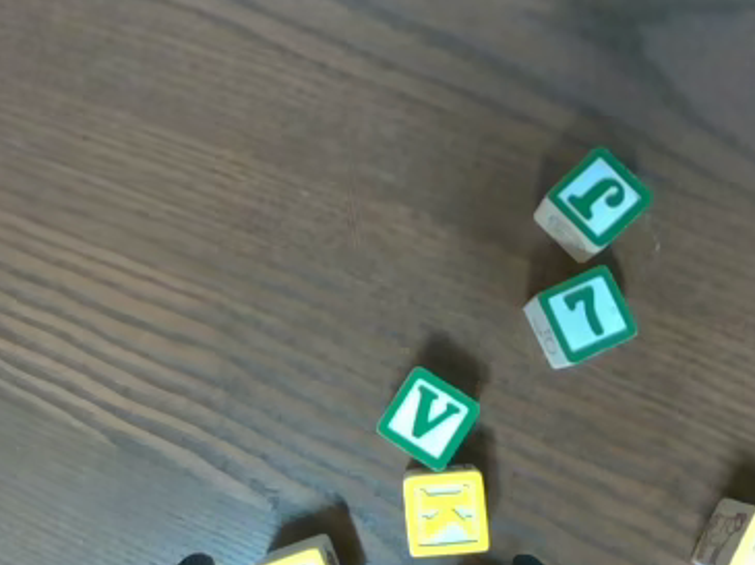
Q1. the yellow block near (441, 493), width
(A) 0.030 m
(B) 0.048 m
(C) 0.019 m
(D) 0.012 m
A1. (A)

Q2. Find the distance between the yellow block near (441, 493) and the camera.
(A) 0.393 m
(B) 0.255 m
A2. (B)

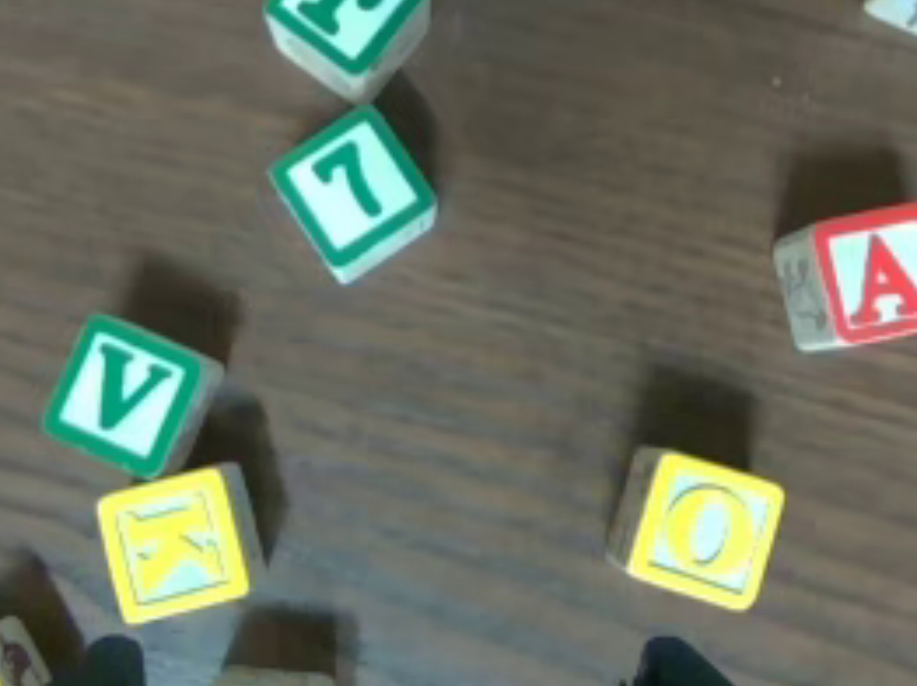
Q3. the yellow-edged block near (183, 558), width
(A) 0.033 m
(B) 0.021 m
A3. (A)

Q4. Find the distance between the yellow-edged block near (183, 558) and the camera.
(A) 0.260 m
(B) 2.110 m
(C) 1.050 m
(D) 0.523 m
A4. (A)

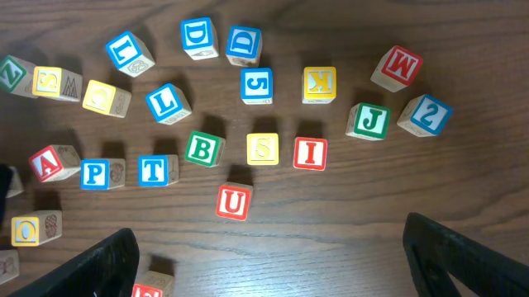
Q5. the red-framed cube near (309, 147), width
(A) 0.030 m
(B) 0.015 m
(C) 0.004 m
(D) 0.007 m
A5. (A)

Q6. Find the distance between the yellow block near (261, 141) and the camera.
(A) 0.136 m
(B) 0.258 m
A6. (B)

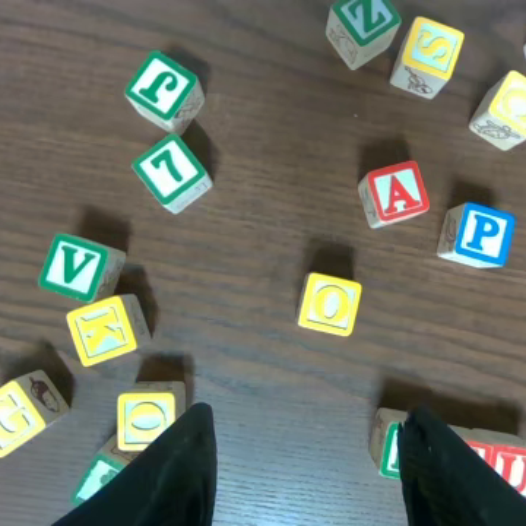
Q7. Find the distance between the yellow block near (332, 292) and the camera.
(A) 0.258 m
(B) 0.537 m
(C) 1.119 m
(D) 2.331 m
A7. (A)

